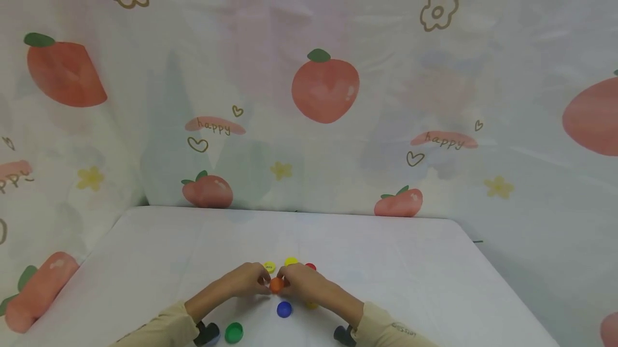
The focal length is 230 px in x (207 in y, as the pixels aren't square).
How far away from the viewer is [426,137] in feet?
2.011

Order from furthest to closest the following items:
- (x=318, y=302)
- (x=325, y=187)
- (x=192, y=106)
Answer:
(x=325, y=187) → (x=192, y=106) → (x=318, y=302)

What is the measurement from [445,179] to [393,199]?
0.155 metres

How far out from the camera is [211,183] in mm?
710

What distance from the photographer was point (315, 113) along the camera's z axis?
544 mm

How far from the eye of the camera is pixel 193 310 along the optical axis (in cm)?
36.8

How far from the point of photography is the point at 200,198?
0.742 m

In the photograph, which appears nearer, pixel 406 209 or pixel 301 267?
pixel 301 267

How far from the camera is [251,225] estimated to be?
699mm

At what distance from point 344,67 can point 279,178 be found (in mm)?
354

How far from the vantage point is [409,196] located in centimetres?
71.8

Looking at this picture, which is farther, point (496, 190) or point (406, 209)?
point (406, 209)

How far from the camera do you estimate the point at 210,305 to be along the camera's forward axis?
0.384 metres

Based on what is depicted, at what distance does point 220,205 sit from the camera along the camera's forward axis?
30.26 inches

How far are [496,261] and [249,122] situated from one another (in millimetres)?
812

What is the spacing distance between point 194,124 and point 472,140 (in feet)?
2.332

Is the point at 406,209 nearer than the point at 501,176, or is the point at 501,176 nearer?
the point at 501,176

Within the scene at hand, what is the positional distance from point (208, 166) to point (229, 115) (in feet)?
0.657

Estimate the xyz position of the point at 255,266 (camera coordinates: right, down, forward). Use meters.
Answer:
(-0.087, 0.211, 0.478)

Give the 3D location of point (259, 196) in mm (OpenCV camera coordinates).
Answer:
(-119, 78, 728)

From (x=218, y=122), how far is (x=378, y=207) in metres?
0.545

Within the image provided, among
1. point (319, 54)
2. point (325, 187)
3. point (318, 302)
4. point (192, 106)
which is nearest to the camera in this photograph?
point (318, 302)

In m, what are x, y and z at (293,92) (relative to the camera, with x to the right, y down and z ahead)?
(-0.010, -0.199, 0.511)
